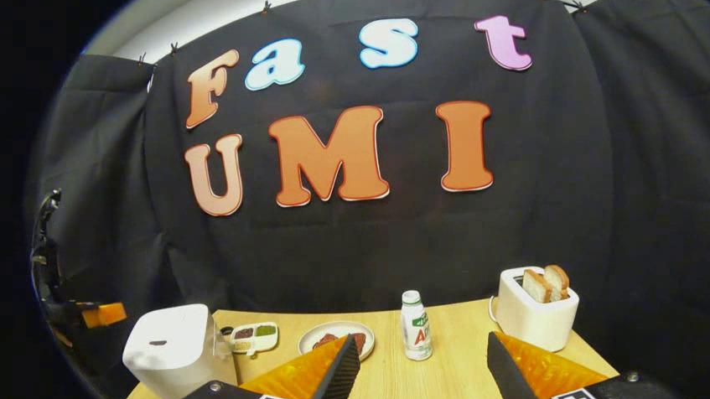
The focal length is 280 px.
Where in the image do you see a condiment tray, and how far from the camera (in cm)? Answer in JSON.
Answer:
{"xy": [252, 336], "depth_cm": 66.3}

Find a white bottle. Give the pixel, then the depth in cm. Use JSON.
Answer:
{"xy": [415, 325], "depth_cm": 46.6}

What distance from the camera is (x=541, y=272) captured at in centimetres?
45.6

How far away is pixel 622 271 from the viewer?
500mm

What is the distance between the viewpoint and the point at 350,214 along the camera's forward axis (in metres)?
0.813

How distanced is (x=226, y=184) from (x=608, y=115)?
1.353 m

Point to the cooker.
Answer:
(168,349)

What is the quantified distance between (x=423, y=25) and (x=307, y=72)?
0.417 m

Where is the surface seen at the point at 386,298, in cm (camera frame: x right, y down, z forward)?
(9.5, 37.2, 82.9)

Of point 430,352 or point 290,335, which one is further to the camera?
point 290,335

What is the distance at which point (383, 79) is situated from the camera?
0.740 m

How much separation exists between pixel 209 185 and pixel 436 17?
103.0 cm

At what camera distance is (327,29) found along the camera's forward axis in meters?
0.759

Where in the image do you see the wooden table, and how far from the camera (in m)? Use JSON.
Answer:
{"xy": [423, 381], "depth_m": 0.402}

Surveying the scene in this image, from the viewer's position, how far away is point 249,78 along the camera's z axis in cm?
82.6

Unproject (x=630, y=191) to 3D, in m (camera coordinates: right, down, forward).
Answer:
(0.821, -0.054, 0.489)

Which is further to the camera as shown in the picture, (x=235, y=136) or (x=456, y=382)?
(x=235, y=136)

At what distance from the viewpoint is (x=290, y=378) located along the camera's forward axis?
0.092 metres

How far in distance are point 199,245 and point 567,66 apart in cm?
158.3

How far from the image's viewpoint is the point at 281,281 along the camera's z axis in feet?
2.939

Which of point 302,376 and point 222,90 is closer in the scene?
point 302,376
